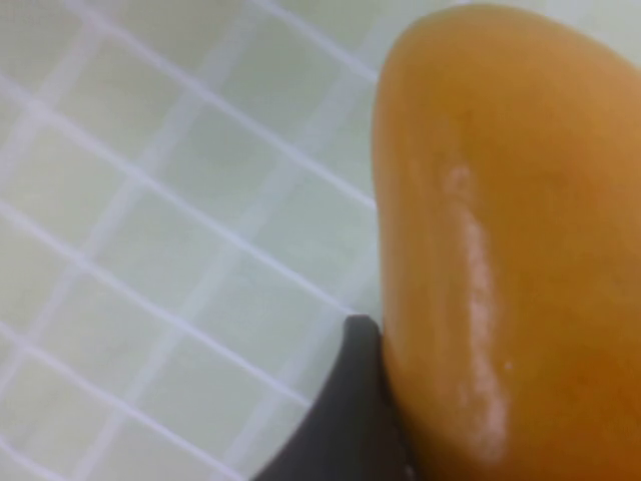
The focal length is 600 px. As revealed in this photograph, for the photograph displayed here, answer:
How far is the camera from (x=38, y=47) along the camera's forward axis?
0.222 m

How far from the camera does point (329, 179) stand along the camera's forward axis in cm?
22.3

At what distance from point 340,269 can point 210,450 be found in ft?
0.283

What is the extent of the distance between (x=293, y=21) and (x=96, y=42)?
72 mm

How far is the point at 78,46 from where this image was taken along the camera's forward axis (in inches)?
8.71

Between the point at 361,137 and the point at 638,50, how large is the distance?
10.6 cm

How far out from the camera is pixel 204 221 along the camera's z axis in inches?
8.88

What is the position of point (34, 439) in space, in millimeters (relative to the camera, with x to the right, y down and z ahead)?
(-107, 74, 234)

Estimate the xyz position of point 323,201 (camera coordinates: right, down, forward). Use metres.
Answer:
(0.004, -0.017, 0.224)

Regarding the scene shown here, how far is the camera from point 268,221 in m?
0.225

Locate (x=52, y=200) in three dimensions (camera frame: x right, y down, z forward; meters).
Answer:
(-0.096, -0.017, 0.226)

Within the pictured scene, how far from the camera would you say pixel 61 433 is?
0.233 m

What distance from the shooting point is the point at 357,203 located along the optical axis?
0.224 m

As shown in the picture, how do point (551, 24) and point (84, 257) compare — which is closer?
point (551, 24)

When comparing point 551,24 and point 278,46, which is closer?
point 551,24

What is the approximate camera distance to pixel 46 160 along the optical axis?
225 millimetres

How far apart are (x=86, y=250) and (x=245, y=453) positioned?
9.8cm

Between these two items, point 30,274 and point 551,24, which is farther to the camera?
point 30,274

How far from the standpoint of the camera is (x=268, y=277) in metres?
0.227

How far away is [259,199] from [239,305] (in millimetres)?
41

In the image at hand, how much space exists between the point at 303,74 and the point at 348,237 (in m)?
0.062
